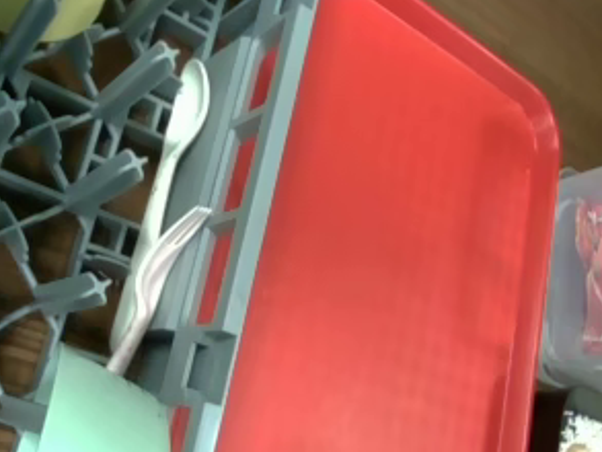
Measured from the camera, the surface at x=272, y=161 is 294 millimetres away.
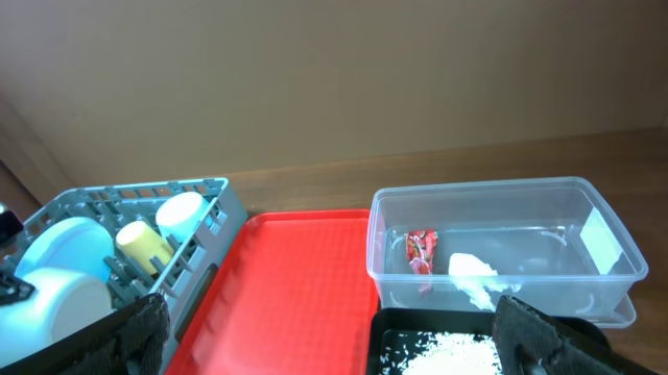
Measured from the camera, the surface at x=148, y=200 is 793 millimetres away.
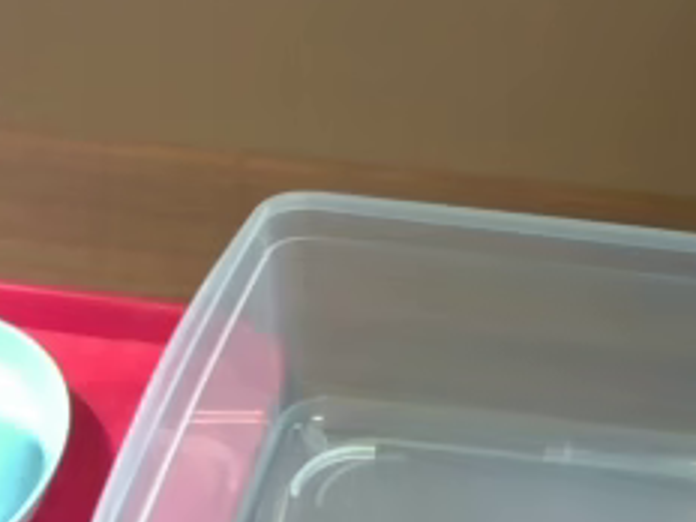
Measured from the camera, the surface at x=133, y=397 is 406 millimetres away.
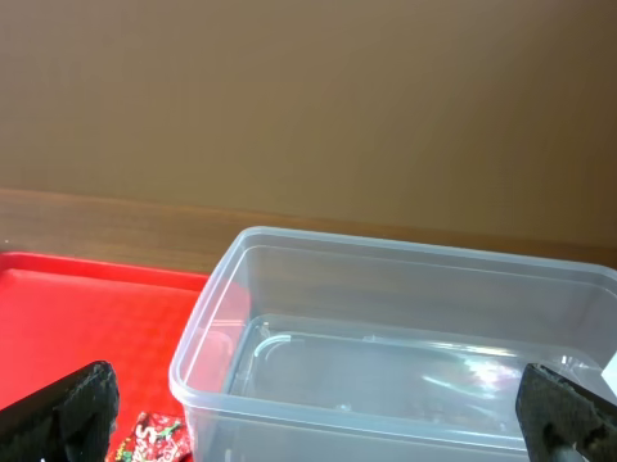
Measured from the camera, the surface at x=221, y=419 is 194 millimetres away.
